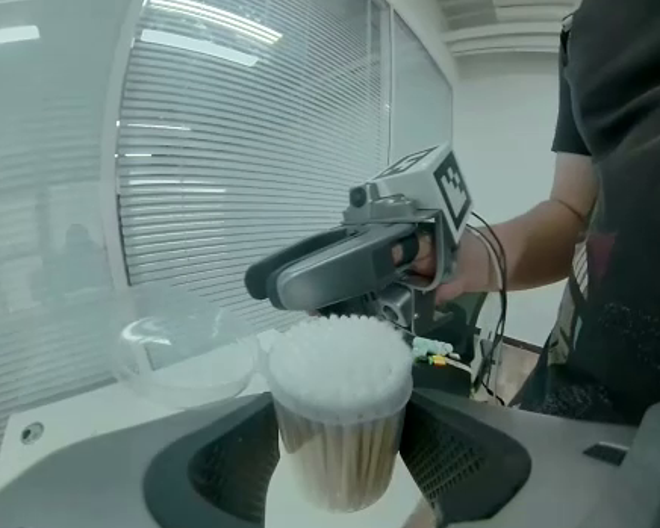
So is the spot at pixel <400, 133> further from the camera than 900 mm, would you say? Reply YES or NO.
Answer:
YES
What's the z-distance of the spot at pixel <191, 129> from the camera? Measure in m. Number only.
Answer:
0.476
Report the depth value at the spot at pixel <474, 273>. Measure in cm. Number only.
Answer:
21.1
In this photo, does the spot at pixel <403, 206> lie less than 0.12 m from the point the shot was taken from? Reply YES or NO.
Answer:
NO
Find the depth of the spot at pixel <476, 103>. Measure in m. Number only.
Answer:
1.592
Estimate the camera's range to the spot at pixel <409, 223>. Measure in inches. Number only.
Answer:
6.3
